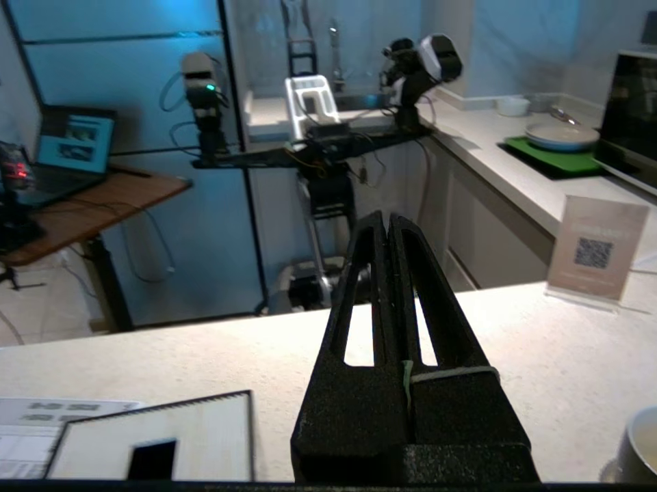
Prompt: what is distance of the point at column 161, row 371 to the camera
Measure in meters.
Response: about 0.57 metres

Prompt: Of the point at column 560, row 20 and the point at column 73, row 375, which sits deeper in the scene?
Response: the point at column 560, row 20

Prompt: What distance is the point at column 209, row 214 from the camera at in meters?
Response: about 1.76 metres

Prompt: I want to know how far the point at column 263, row 107 is from the camera. Measure in meters.
Response: about 1.88 metres

Prompt: Say how far the point at column 263, row 107 is from the point at column 209, row 214. Measure in meters.
Response: about 0.50 metres

Prompt: Please tell me the depth of the point at column 228, row 297 as seen from the camera. Measure in meters.
Response: about 1.98 metres

Prompt: How far is the point at column 282, row 388 from the point at column 560, row 20 in meters?
Response: about 1.65 metres

Prompt: How far apart, point to point, are the point at column 228, row 297 and the point at column 161, row 371 in meters?
Response: about 1.42 metres

